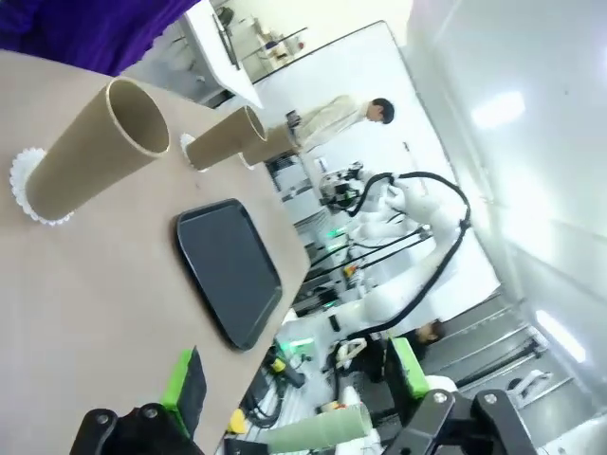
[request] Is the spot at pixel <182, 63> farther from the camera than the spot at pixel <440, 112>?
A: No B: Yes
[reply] A: No
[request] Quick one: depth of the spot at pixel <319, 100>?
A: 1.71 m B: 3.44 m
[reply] B: 3.44 m
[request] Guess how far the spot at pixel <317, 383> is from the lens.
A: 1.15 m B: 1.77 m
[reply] A: 1.15 m
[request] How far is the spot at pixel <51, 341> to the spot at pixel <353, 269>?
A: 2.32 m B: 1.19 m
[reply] A: 2.32 m
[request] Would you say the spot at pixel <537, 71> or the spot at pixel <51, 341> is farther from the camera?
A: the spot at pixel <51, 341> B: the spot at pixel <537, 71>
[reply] B: the spot at pixel <537, 71>
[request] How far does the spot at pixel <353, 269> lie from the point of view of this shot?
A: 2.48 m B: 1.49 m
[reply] A: 2.48 m
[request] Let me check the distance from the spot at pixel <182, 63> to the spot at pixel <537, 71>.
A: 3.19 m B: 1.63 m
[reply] A: 3.19 m
